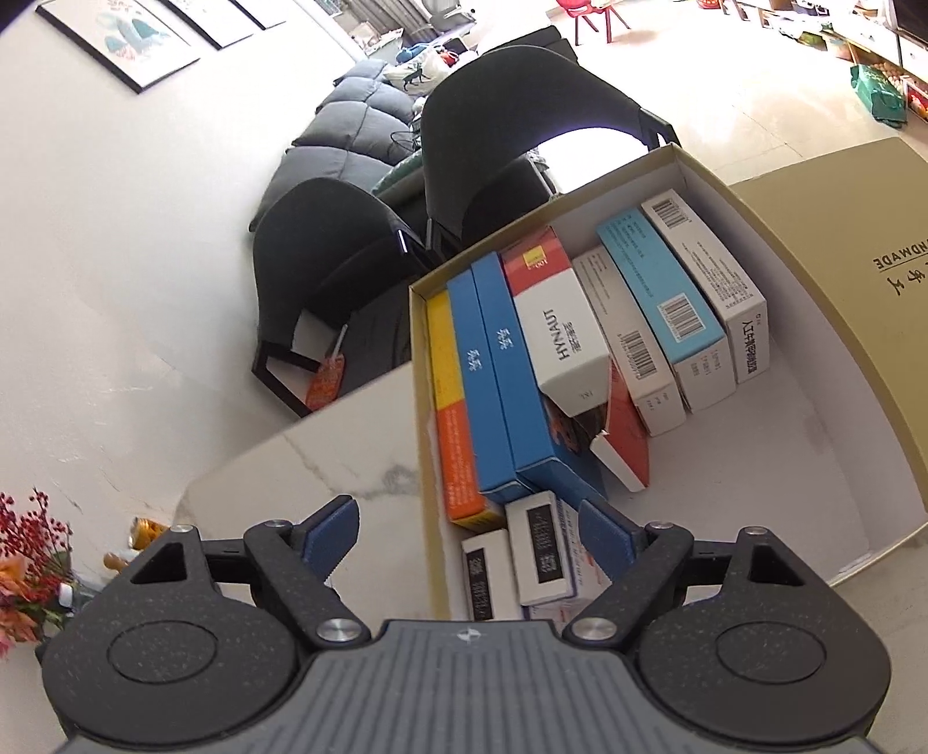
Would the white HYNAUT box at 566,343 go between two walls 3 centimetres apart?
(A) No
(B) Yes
(A) No
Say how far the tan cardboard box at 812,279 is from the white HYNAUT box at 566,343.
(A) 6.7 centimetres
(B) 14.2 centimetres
(B) 14.2 centimetres
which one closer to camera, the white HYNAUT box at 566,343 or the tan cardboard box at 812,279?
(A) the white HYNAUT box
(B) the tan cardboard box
(B) the tan cardboard box
